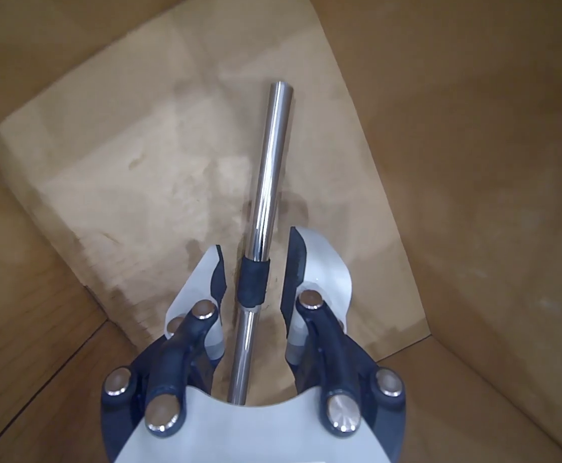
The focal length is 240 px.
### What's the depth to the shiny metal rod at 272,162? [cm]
about 15.4 cm

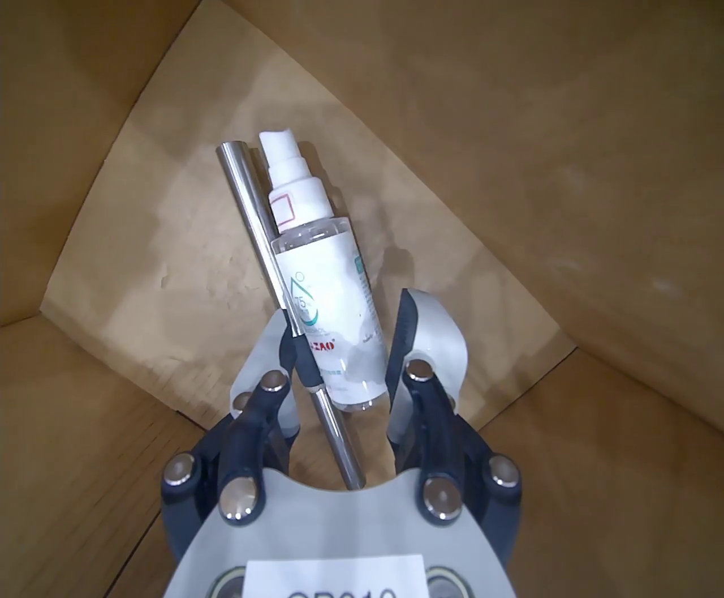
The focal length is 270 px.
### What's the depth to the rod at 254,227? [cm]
about 14.4 cm

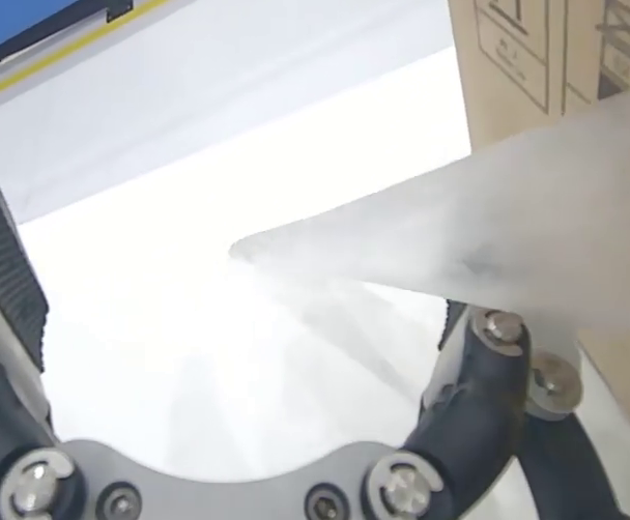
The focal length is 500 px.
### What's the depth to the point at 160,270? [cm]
about 28.4 cm

